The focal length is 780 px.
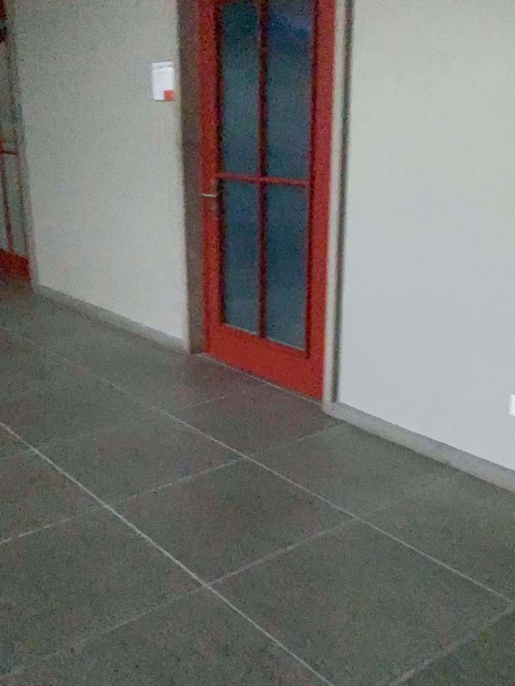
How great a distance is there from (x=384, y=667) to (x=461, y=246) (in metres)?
1.70

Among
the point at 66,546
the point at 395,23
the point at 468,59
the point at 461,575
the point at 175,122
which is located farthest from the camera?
the point at 175,122

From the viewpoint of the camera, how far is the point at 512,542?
2.70 meters

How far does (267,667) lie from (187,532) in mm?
766

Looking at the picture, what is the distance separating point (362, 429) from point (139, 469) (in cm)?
108

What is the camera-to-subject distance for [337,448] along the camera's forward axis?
137 inches

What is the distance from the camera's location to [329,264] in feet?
12.3

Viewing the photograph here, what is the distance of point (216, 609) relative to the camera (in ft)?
7.67

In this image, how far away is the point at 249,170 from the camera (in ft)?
13.8

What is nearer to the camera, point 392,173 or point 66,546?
point 66,546

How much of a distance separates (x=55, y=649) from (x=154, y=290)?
3.04m

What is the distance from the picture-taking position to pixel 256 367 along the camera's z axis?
174 inches

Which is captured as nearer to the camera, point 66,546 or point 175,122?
point 66,546

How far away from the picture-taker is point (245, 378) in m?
4.39

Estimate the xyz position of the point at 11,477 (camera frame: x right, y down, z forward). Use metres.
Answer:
(-1.01, 0.55, 3.18)

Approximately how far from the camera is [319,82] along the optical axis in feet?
11.9

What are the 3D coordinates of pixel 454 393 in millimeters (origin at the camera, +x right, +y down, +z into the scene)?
(833, 212, 3286)

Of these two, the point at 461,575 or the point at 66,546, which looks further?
the point at 66,546

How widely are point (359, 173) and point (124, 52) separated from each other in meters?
2.10

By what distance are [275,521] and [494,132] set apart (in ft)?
5.43

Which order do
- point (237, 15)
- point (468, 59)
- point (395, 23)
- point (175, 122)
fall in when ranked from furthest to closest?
point (175, 122) → point (237, 15) → point (395, 23) → point (468, 59)

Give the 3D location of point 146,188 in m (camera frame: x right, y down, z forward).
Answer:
(-0.69, -0.96, 4.85)

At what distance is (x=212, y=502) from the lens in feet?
9.78
